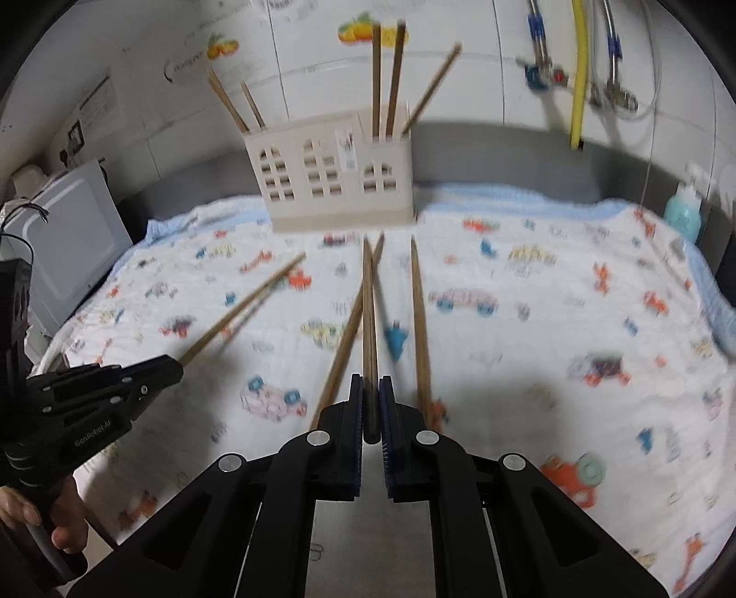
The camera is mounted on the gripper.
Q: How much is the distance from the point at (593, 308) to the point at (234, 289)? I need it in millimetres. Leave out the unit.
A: 350
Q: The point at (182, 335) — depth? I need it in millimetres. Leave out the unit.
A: 234
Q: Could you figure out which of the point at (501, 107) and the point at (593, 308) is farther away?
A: point at (501, 107)
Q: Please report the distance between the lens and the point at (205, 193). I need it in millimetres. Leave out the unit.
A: 432
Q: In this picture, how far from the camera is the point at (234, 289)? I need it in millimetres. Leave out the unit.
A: 276
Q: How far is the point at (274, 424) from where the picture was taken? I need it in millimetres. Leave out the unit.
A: 162
